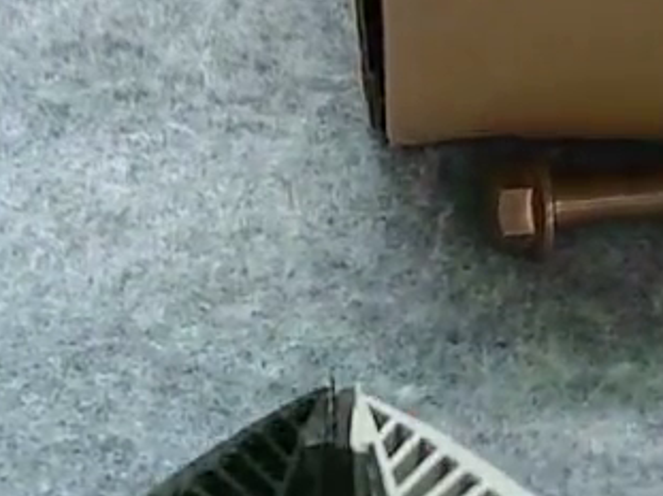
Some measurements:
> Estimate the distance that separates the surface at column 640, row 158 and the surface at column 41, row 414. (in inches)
Best guess: 4.0 inches.
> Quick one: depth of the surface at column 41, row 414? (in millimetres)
I'd estimate 148 millimetres.
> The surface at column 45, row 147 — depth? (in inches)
Somewhere near 6.4 inches.
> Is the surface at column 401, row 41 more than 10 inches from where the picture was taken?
no
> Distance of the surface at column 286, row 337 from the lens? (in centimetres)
15.1 centimetres, roughly.
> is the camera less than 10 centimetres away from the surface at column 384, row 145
no
